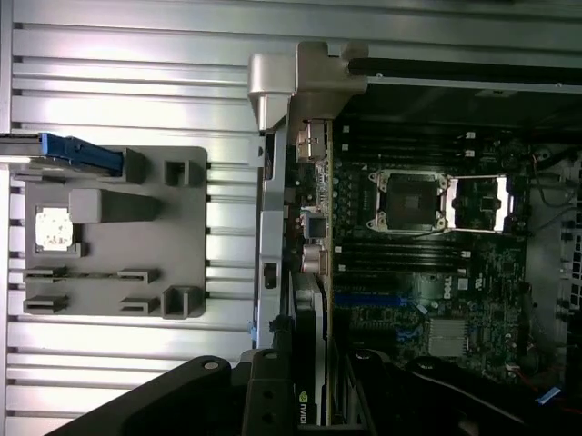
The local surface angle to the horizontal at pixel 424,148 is 2°.
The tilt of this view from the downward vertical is 1°.
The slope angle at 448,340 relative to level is 2°.
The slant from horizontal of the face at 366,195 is 2°.
